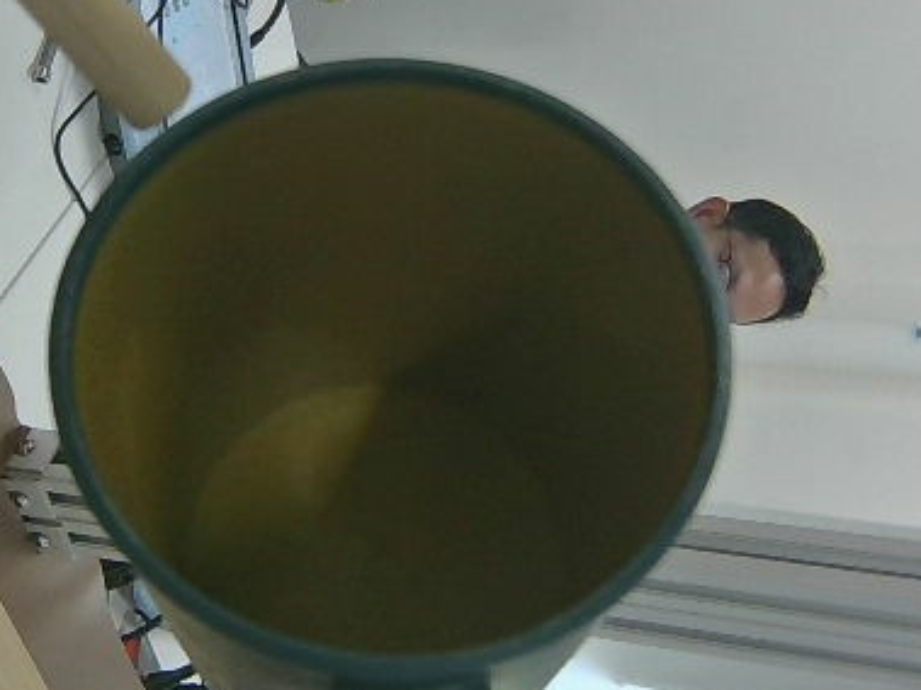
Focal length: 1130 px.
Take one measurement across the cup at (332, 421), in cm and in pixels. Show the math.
Actual size ≈ 6.4 cm
Endpoints: (62, 282), (639, 579)
Size in the image = √((639 − 62)² + (579 − 282)²) = 649 px
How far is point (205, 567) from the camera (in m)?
0.172
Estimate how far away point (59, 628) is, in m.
0.614
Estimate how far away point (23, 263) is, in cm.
75.1
